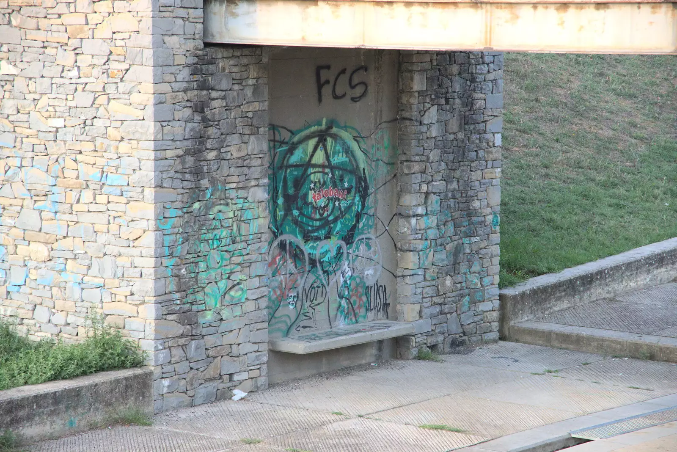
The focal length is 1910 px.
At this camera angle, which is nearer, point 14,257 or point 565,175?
point 14,257

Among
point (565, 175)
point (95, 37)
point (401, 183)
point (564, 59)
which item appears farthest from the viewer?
point (564, 59)

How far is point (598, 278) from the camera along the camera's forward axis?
2400cm

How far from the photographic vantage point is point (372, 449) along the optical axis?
14172 millimetres

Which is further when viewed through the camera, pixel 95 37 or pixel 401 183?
pixel 401 183

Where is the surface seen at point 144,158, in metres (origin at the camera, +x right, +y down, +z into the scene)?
(-1.56, -0.54, 15.31)

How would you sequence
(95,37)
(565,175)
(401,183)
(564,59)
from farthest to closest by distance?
(564,59) → (565,175) → (401,183) → (95,37)

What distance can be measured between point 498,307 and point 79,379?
7.95 metres

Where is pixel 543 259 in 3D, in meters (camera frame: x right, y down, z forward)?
(2.60, 0.43, 24.33)

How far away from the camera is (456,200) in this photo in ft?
67.6

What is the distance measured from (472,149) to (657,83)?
18.1m

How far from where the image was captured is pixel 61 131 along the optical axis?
52.5 ft

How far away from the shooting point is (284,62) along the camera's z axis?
1761 centimetres

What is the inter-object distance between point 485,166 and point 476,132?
467 millimetres

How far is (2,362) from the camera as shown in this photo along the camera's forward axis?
15359mm

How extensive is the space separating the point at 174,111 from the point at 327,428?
9.34 ft

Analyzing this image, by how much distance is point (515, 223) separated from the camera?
2645 centimetres

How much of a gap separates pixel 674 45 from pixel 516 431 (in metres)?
3.78

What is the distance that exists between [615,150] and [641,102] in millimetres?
4188

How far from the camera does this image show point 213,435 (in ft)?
48.0

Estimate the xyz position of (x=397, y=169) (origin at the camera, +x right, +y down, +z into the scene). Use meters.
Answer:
(0.61, -0.59, 19.95)

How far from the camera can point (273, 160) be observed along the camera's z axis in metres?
17.6

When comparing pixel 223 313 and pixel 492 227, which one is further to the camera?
pixel 492 227
